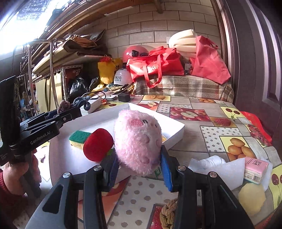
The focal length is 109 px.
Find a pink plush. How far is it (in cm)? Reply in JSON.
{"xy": [139, 140], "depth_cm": 9.3}
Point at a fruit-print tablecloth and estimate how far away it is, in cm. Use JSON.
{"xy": [211, 140], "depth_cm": 24.6}
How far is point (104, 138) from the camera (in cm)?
19.3
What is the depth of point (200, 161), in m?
0.15
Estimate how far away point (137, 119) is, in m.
0.11
